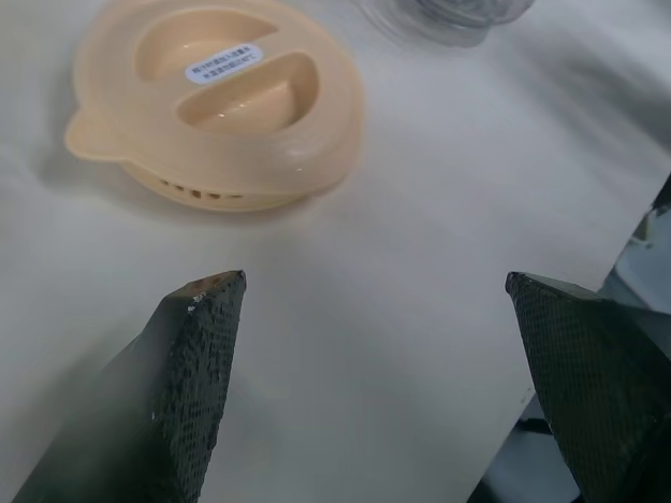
### Tell me how much more distant point (320, 250) is than point (615, 338). Reply in plain English.
Point (320, 250) is more remote from the camera than point (615, 338) by 4.7 inches.

### depth from camera for point (129, 221)
Reply in plain English.
From the viewpoint of this photo, point (129, 221) is 6.6 inches away.

### Is point (540, 65) nearer to the point the photo was taken from than point (372, 261)? Reply YES or NO.
NO

### How much distance separates the camera from point (655, 126)? Reply in plain English.
The camera sees point (655, 126) at a depth of 12.4 inches.

### Is point (49, 105) less than 10 inches out from the lens? Reply YES or NO.
YES

### How far is point (655, 126) to point (615, 338)? Reply in plain English.
The estimated distance from point (615, 338) to point (655, 126) is 13.3 inches.

### Straight-line distance, point (129, 221) to point (372, 261)? Reply in plain English.
The vector from point (129, 221) to point (372, 261) has a length of 4.0 inches.

